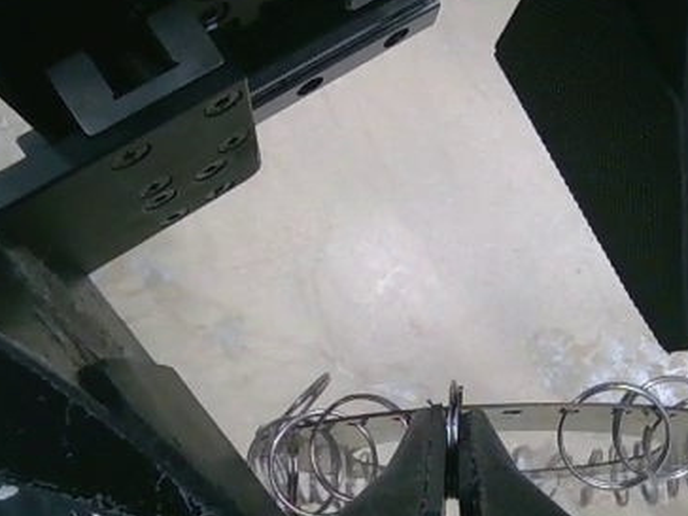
Judging by eye, the point at 89,267 is 14.7 cm from the camera.
Judging by eye, the point at 373,267 is 37.1 cm from the camera.
Judging by eye, the point at 246,331 is 37.9 cm from the camera.
Judging by eye, the point at 660,515 is 28.9 cm from the camera.
Judging by eye, the point at 378,505 is 9.0 cm from the camera.
Judging by eye, the point at 649,189 is 12.9 cm from the camera.
The range from the camera to the point at 218,392 is 37.2 cm.
